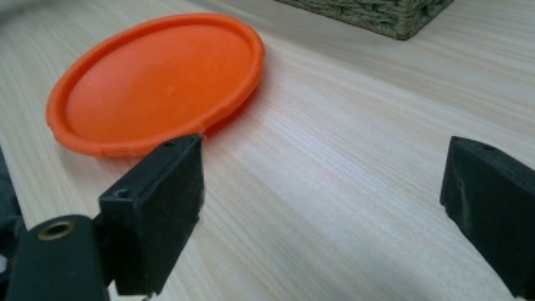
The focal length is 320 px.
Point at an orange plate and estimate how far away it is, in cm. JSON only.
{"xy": [167, 77], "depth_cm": 24.0}
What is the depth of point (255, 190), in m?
0.164
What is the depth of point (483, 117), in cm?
16.7
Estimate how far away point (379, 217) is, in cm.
14.1
